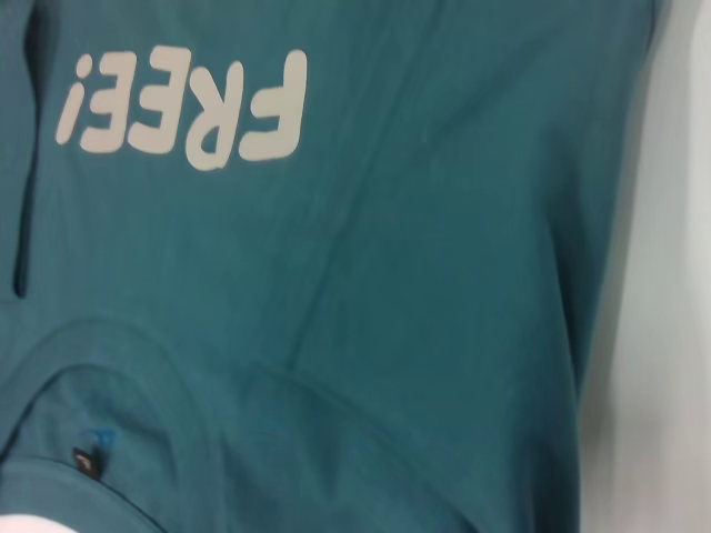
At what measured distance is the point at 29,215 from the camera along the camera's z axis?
1.345ft

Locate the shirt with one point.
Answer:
[422,278]

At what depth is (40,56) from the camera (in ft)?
1.378

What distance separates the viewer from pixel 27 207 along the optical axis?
16.19 inches

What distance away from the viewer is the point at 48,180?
40.3 cm

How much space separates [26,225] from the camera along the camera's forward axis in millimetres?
411

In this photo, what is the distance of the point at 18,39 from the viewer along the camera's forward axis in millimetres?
424

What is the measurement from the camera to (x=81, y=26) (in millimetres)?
404
